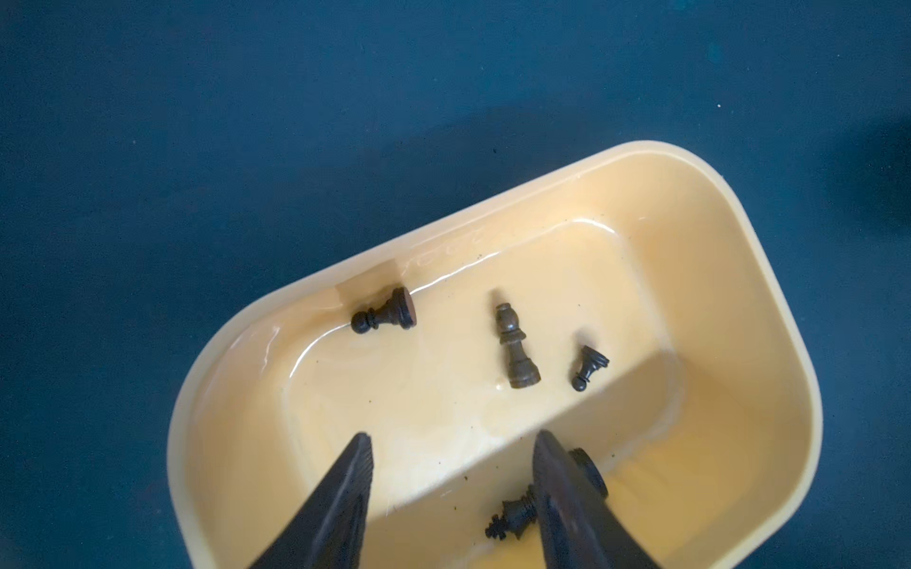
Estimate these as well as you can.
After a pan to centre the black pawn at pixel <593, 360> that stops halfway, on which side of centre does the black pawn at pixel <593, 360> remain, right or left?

right

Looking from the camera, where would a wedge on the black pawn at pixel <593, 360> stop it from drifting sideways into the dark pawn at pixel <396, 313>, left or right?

left

